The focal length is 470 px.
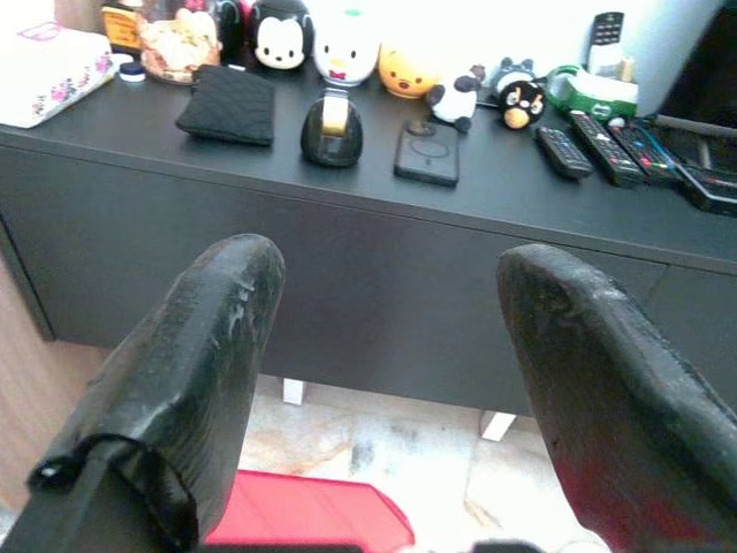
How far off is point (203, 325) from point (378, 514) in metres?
0.362

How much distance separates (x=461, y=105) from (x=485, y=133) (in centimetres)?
5.6

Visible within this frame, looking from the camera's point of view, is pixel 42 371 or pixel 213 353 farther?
pixel 42 371

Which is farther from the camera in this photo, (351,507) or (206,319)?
(351,507)

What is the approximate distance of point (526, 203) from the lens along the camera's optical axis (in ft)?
1.801

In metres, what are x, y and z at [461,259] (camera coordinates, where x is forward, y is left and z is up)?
(0.546, -0.113, 0.009)

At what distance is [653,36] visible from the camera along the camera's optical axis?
30.28 inches

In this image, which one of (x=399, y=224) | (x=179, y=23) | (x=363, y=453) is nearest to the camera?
(x=399, y=224)

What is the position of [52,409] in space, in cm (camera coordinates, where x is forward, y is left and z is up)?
(75.4, 50.5, -23.0)

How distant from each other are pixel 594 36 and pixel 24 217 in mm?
870

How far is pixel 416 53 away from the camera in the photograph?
0.703 metres

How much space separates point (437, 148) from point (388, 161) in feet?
0.243

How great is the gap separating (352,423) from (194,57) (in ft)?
2.319

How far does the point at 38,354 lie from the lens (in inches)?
27.53

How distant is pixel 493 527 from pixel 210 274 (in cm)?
93.0

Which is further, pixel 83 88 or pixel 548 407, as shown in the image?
pixel 83 88

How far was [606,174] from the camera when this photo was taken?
64.0cm

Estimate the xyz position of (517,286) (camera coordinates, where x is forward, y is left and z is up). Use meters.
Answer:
(0.090, -0.029, -0.004)

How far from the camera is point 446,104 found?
673 millimetres

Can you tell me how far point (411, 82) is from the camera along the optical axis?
0.723 m

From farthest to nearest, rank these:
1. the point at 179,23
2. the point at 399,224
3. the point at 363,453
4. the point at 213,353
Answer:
the point at 363,453 > the point at 179,23 > the point at 399,224 > the point at 213,353

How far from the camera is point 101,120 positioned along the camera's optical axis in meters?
0.538

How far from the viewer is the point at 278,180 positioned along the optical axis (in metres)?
0.502
